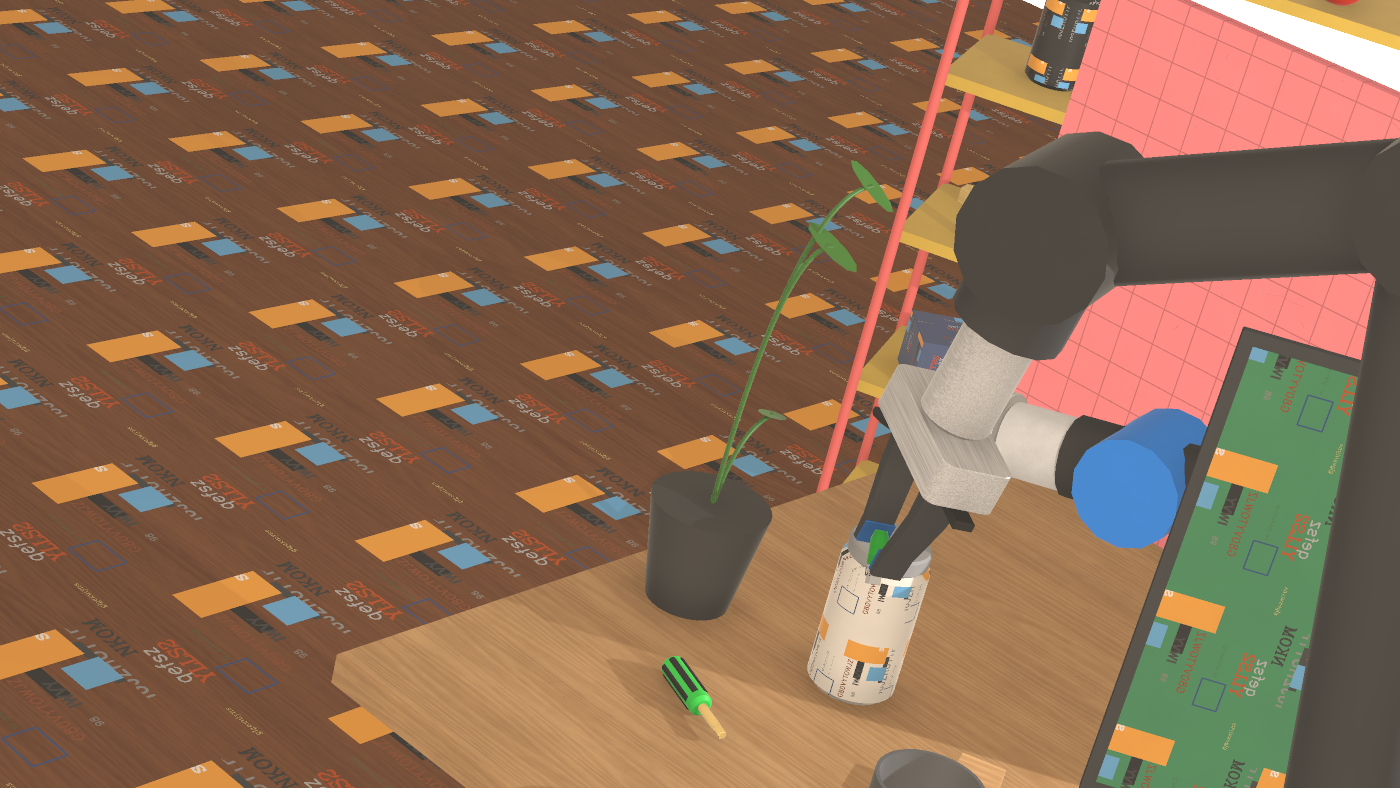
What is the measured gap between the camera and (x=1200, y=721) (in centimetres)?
174.7

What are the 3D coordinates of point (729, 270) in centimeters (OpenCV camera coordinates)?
(5.5, -23.1, 478.7)

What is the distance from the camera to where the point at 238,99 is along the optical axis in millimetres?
4983

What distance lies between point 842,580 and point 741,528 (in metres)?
0.106

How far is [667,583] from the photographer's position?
213.3 centimetres

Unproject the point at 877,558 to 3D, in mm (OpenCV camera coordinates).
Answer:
(109, 101, 1574)

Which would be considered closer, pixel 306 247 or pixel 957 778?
pixel 957 778

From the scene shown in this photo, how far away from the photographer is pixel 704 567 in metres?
2.113

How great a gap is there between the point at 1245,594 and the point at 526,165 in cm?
344.5

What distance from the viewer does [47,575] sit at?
3.322 meters

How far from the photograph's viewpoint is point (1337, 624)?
4.691ft

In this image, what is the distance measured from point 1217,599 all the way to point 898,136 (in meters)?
4.071

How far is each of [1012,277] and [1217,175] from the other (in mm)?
127

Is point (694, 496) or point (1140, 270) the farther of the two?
point (694, 496)

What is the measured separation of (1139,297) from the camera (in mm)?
2441

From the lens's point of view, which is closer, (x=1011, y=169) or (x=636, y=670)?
(x=1011, y=169)

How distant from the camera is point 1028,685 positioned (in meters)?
2.179
